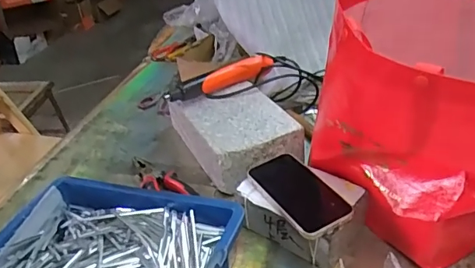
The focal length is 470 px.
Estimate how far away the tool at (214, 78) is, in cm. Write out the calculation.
Edge pixels: (165, 98), (273, 60)
Real size across the line of sight ~ 20.3 cm
Apparent size = sqrt((273 - 165)**2 + (98 - 60)**2) = 114 px
Depth = focal length * real size / apparent size = 470 * 20.3 / 114 = 83.7 cm
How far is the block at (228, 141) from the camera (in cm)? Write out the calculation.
Edge pixels: (192, 154), (284, 110)
Real size across the line of sight ~ 17.3 cm
Apparent size = sqrt((284 - 192)**2 + (154 - 110)**2) = 102 px
Depth = focal length * real size / apparent size = 470 * 17.3 / 102 = 79.7 cm
